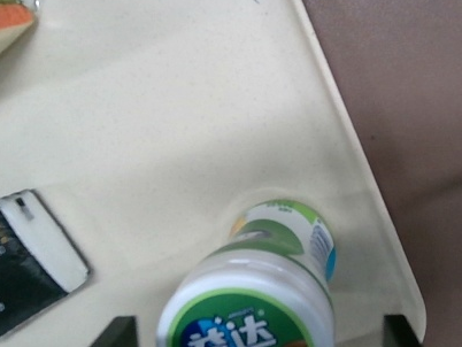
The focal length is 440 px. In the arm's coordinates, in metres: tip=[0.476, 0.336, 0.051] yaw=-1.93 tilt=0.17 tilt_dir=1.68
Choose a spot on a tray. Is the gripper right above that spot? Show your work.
Tray: pixel (168, 100)
Spot straight below the gripper: (264, 321)
Offset right in the picture ≈ -0.056 m
Offset up in the picture ≈ 0.074 m
Picture right, in the arm's axes = (cos(yaw), sin(yaw)) = (cos(-1.93), sin(-1.93)) = (-0.352, -0.936)
Picture up, in the arm's axes = (-sin(yaw), cos(yaw)) = (0.936, -0.352)
Move = offset right × picture right + offset up × picture up = -0.056 × (-0.352, -0.936) + 0.074 × (0.936, -0.352) = (0.089, 0.026) m
New position = tip + move = (0.476, 0.336) + (0.089, 0.026) = (0.565, 0.362) m
Distance to move = √(0.089² + 0.026²) = 0.093 m
Lined up (within 0.02 m)? 0.093 ≥ 0.02, so no
